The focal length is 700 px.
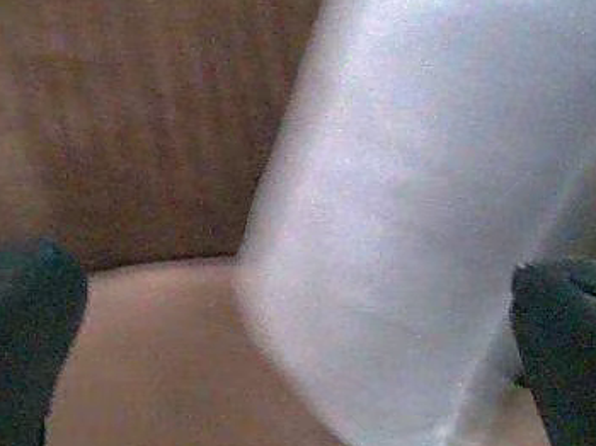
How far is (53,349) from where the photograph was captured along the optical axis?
87 millimetres

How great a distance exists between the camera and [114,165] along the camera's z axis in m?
0.70

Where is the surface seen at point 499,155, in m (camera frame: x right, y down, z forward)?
(0.127, -0.043, 0.456)

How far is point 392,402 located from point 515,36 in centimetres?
29.4

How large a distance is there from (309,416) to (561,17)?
351mm

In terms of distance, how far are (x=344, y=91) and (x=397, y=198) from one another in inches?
3.56

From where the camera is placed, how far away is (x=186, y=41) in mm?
666

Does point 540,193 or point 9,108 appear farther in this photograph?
point 9,108

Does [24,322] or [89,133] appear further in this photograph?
[89,133]

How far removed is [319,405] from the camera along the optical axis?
58.2 centimetres

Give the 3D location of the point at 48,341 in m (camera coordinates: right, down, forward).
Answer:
(-0.031, 0.015, 0.085)

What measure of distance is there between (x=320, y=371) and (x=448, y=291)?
0.468 feet

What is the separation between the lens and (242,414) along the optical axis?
58.1cm

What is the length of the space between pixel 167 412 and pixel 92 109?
30.2 centimetres

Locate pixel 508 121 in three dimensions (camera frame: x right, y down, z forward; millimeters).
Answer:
(130, -63, 448)

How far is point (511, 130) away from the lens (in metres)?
0.45

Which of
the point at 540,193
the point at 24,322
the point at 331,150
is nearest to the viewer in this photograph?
the point at 24,322

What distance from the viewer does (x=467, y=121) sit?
45.8cm

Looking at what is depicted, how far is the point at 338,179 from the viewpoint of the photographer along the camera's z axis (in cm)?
52.9

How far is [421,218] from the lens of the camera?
1.606 feet

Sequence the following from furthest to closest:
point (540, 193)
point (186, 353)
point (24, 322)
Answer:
point (186, 353) > point (540, 193) > point (24, 322)

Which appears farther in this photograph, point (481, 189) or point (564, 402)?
point (481, 189)

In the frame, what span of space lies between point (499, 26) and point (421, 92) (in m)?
0.06
